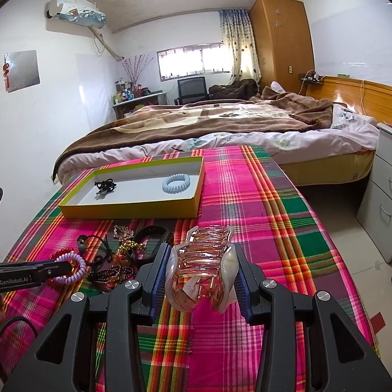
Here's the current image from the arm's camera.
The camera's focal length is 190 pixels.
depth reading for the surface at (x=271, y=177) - 33.3 centimeters
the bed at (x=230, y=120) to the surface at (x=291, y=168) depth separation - 28.3 centimeters
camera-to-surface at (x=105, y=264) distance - 21.2 centimeters
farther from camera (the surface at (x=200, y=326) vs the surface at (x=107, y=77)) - The surface at (x=107, y=77)
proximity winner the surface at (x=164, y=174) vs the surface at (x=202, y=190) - The surface at (x=202, y=190)
